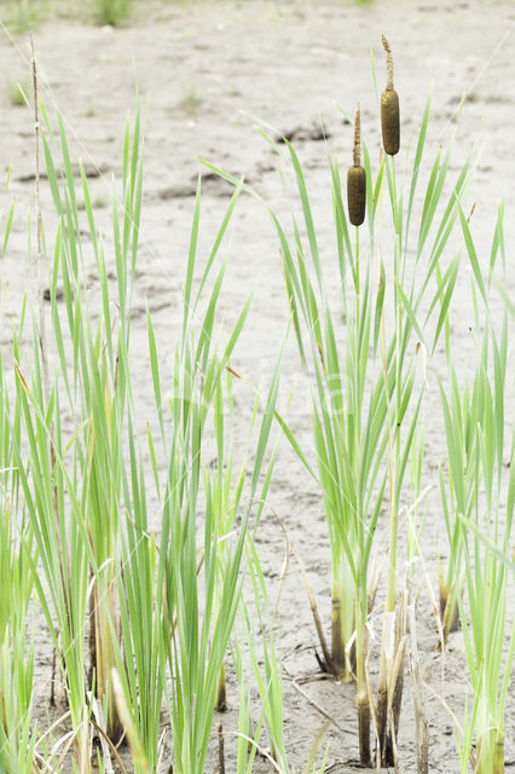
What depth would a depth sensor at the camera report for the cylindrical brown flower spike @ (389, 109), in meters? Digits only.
3.38

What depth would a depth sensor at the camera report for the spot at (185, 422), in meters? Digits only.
3.42

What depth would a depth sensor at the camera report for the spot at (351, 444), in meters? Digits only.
3.85

